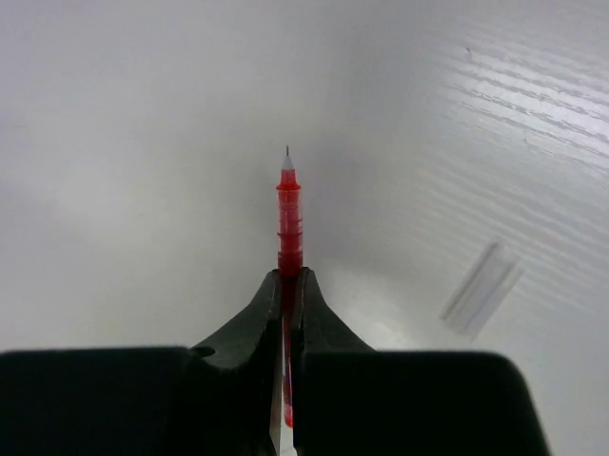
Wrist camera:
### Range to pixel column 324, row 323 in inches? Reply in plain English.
Pixel column 324, row 323 sits about 4 inches away.

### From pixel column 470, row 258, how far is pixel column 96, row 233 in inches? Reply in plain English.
It's about 8 inches.

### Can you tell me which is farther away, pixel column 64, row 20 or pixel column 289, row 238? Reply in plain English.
Pixel column 64, row 20 is the farther one.

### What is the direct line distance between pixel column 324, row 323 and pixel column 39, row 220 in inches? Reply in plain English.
9 inches

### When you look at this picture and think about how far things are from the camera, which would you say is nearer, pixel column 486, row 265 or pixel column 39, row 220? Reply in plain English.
It looks like pixel column 486, row 265 is nearer.

